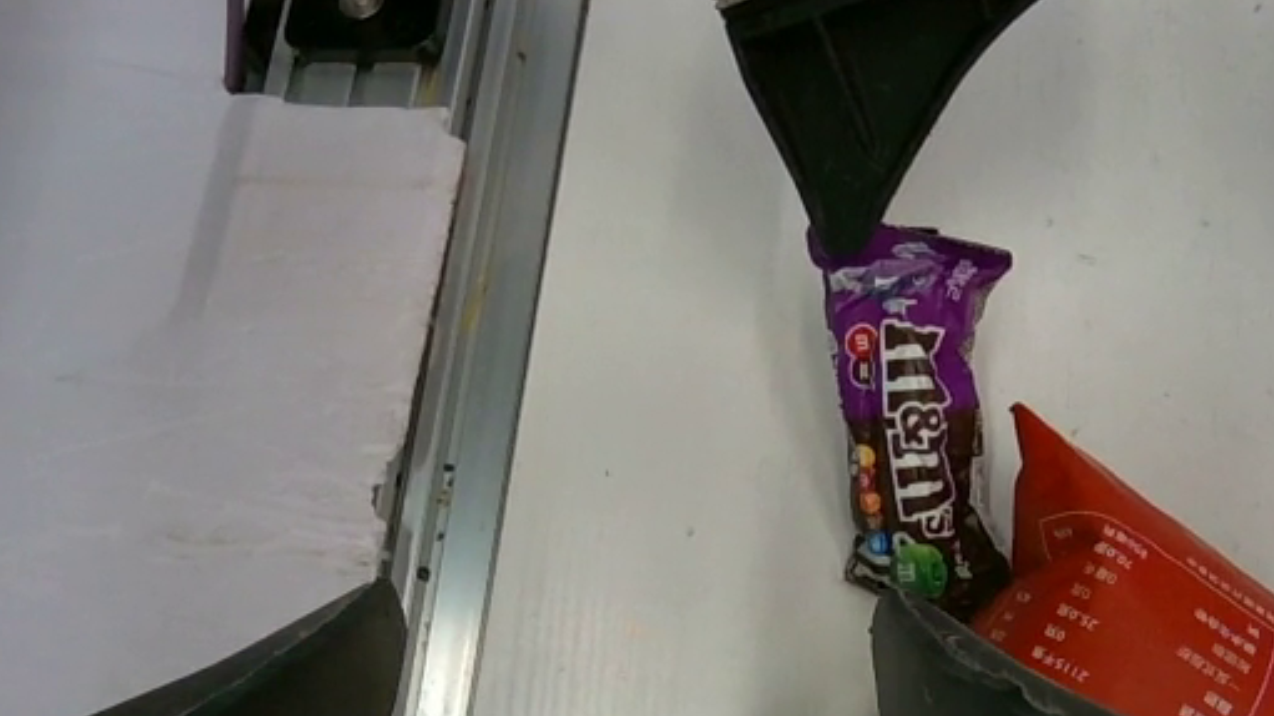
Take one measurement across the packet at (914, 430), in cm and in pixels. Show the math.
Real span ≈ 9.8 cm
Edge pixels: (909, 227), (918, 544)
Span in pixels = √((918 - 909)² + (544 - 227)²) = 317 px
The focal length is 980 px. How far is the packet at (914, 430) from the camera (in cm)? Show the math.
Distance = focal length · real span / span in pixels = 980 · 9.8 / 317 = 30.3 cm
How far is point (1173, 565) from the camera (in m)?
0.249
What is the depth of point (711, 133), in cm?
38.7
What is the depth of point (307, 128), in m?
0.414
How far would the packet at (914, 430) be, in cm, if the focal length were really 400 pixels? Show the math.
Distance = focal length · real span / span in pixels = 400 · 9.8 / 317 = 12.4 cm
